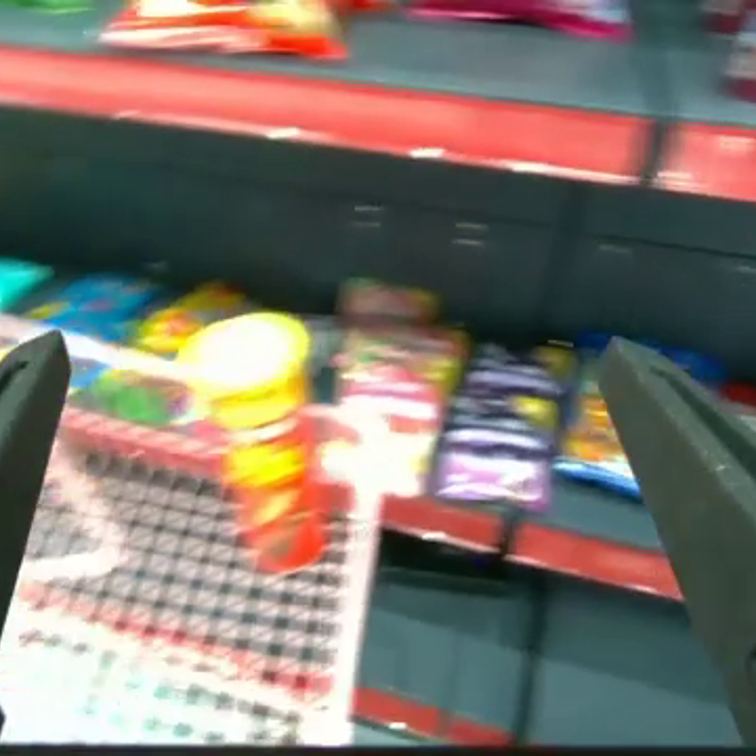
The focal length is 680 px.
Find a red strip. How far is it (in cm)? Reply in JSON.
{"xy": [565, 143], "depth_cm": 41.9}
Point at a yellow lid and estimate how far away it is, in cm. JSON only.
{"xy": [242, 355], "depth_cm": 41.7}
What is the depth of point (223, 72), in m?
0.478
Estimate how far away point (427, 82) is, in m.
0.436
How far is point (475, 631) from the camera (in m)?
1.030
